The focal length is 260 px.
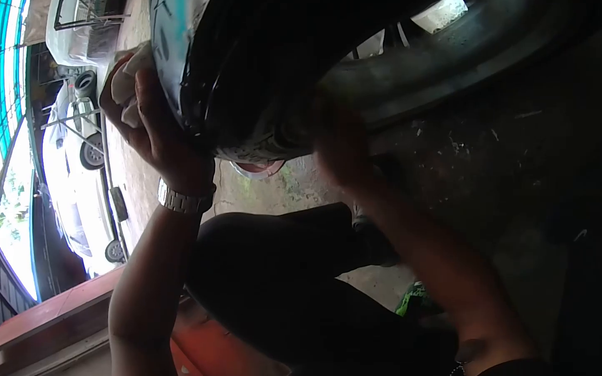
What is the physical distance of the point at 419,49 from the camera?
0.387 metres

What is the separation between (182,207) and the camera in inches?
8.72

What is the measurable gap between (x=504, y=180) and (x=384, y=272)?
1.437 ft

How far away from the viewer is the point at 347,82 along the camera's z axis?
308mm

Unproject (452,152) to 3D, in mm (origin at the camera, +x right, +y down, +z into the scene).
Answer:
(342, -84, 506)

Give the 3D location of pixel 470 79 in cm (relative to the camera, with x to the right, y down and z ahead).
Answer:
(30.1, -20.1, 35.6)

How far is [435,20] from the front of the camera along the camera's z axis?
35.8 cm

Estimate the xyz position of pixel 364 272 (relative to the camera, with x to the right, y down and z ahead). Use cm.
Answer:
(19.6, 26.5, 75.3)

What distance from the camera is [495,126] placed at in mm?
422

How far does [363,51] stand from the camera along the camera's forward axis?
40.9 cm

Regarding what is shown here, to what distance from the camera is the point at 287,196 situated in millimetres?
874

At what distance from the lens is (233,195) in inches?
42.81

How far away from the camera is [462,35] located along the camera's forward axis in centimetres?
32.0
